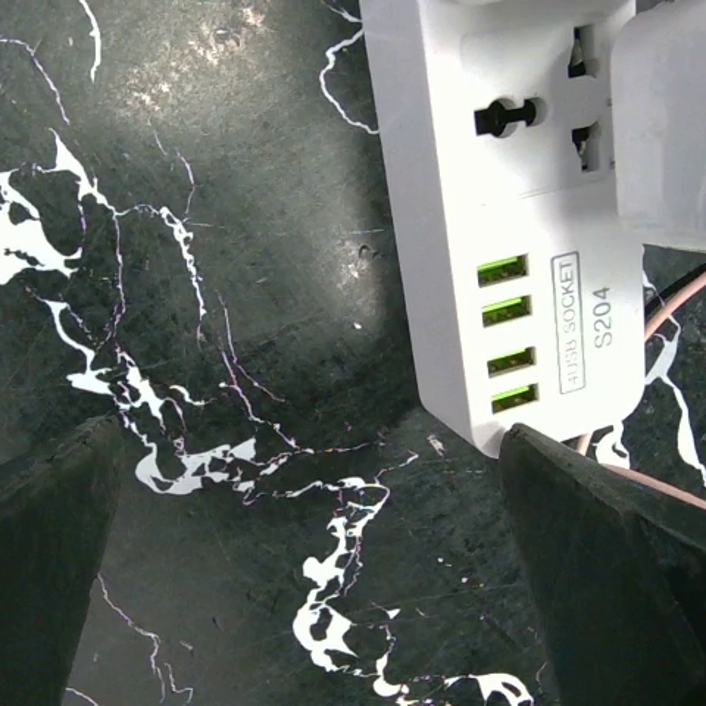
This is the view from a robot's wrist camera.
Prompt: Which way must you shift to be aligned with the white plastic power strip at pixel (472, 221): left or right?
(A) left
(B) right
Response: B

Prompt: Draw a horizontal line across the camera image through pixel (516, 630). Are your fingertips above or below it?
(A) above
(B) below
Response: A

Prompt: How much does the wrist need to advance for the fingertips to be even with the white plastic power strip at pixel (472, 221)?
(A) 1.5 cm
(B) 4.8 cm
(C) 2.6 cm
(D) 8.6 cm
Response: C

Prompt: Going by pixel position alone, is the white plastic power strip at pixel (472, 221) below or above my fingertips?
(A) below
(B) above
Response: B

